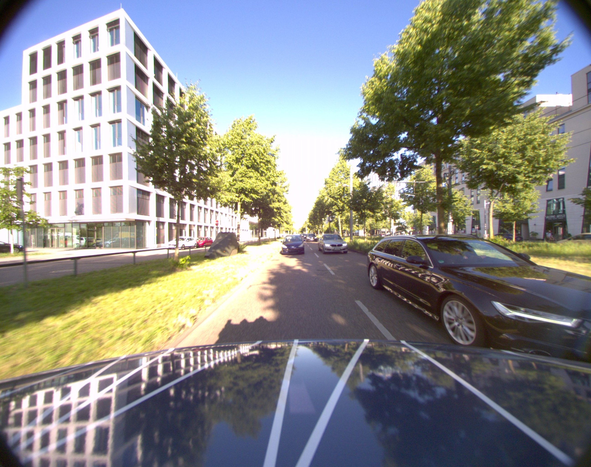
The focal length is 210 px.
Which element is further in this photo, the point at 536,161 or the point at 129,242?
the point at 129,242

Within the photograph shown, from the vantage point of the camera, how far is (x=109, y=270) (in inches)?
355

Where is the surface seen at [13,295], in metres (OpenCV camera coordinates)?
(-7.17, 1.52, 5.26)

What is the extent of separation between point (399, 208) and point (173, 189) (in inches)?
1442

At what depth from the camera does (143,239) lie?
23.8 m

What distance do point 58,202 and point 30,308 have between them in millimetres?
29747

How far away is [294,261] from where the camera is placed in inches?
498

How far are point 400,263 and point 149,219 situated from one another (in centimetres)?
2781

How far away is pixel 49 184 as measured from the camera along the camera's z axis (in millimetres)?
24548

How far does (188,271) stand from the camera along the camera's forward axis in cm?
880

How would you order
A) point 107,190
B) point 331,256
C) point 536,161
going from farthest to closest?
point 107,190 > point 536,161 > point 331,256

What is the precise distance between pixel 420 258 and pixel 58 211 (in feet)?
118

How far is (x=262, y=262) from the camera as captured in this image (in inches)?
459

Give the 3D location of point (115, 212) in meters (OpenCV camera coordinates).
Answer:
(-19.04, -2.42, 21.75)

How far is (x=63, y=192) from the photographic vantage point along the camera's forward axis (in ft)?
78.3

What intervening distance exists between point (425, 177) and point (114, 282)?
33.1 m

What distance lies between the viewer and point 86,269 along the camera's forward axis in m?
10.2

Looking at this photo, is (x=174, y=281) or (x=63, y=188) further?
(x=63, y=188)

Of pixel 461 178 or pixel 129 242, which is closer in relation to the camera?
pixel 129 242

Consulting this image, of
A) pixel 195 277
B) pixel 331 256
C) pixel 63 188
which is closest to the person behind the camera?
pixel 195 277

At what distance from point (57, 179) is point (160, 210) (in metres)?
10.9

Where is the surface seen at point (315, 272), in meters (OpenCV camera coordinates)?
(0.80, 1.55, 8.74)

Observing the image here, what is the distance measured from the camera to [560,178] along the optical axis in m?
33.2
